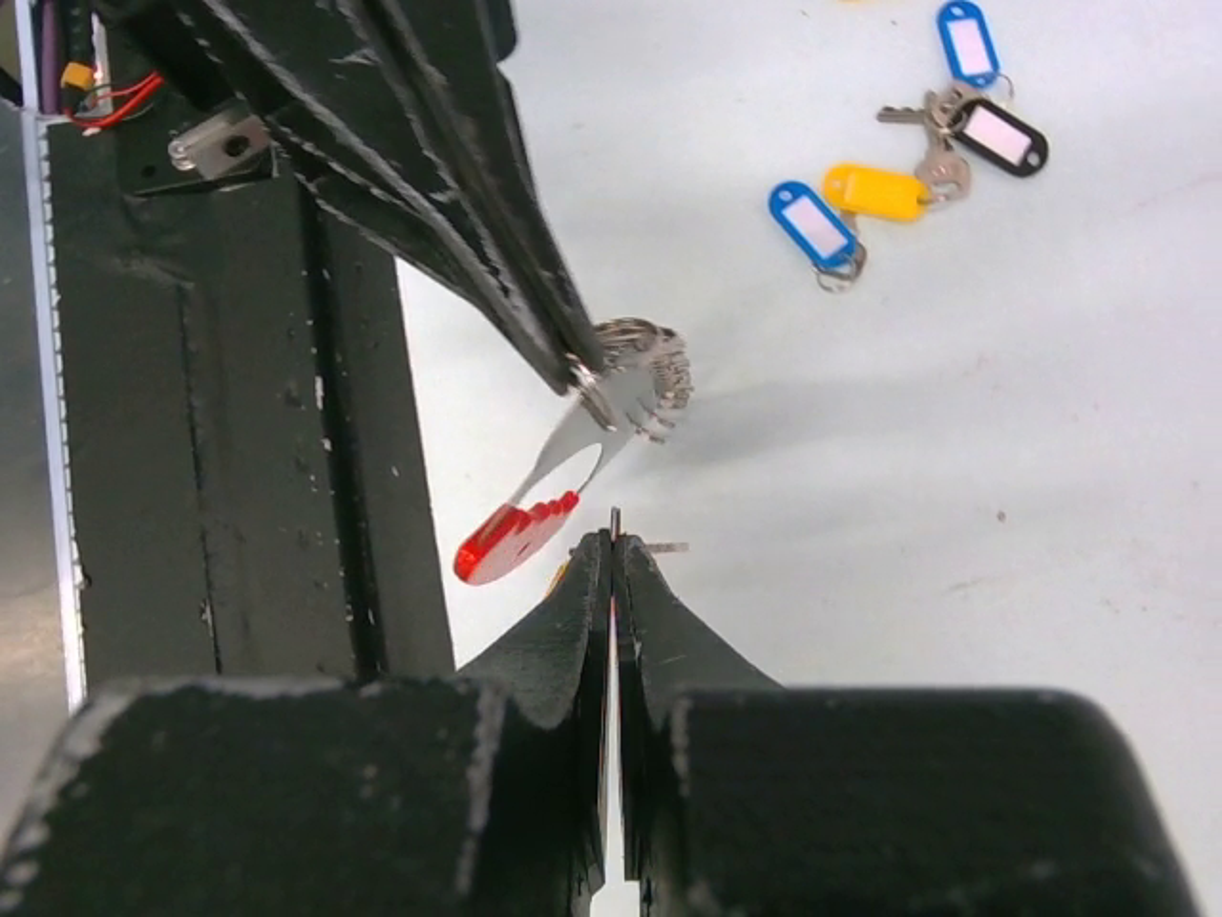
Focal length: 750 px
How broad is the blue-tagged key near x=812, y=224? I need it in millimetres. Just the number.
22
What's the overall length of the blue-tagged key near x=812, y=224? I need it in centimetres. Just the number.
4.9
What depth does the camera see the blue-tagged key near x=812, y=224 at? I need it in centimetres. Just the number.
34.2
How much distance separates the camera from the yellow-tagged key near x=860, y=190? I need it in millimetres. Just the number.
342
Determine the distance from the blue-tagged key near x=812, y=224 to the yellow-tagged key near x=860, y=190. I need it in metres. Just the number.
0.027
